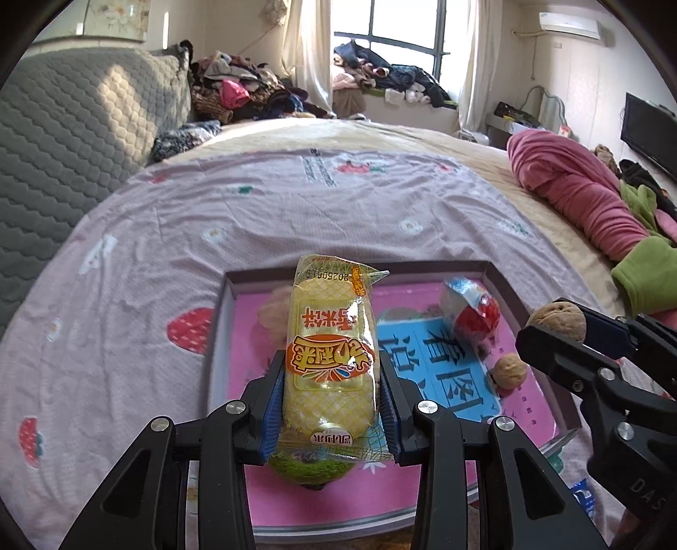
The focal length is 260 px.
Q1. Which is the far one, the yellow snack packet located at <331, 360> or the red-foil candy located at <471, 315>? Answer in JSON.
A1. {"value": "red-foil candy"}

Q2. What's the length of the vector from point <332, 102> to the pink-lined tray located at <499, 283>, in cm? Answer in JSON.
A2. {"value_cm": 226.1}

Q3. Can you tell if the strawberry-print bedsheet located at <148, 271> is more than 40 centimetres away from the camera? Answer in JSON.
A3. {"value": false}

